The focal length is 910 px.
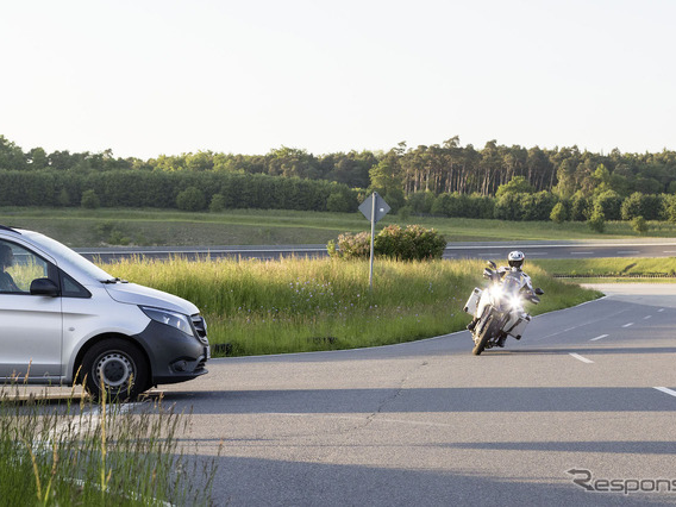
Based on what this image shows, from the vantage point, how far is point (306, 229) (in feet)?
246

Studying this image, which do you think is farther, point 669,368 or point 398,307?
point 398,307

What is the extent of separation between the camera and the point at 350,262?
3094cm

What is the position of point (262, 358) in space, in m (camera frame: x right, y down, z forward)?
(-1.26, 1.75, 15.12)

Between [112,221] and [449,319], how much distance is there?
52.8 m

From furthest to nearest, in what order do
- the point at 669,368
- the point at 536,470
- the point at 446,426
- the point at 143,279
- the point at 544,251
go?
the point at 544,251
the point at 143,279
the point at 669,368
the point at 446,426
the point at 536,470

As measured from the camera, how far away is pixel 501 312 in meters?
14.8

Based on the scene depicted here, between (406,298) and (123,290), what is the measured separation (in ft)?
53.6

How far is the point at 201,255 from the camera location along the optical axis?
50719mm

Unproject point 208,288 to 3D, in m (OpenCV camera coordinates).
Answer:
(-2.96, 0.81, 20.83)

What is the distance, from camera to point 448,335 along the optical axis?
20.7 metres

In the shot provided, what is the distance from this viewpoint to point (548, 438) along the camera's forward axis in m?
7.75

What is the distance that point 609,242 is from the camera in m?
69.1

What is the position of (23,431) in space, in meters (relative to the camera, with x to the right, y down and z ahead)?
(-1.78, 1.00, 5.13)

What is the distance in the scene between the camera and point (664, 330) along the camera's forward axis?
68.2ft

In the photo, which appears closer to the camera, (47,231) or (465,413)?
(465,413)

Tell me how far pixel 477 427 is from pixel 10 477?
15.2 ft

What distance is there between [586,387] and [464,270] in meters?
22.7

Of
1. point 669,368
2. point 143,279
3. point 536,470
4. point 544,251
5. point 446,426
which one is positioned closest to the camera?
point 536,470

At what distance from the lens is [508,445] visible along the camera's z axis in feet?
24.4

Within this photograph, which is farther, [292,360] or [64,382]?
[292,360]

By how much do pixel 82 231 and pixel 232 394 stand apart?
61605 millimetres

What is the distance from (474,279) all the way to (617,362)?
18689mm
